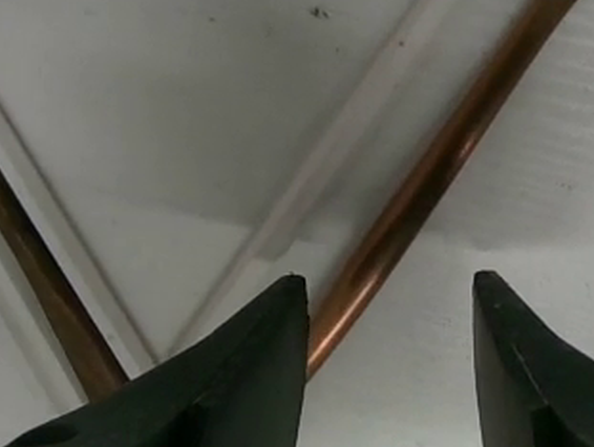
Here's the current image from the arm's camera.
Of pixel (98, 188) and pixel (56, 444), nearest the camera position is pixel (56, 444).
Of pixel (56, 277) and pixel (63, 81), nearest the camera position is pixel (63, 81).
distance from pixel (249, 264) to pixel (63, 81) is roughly 5.4 cm
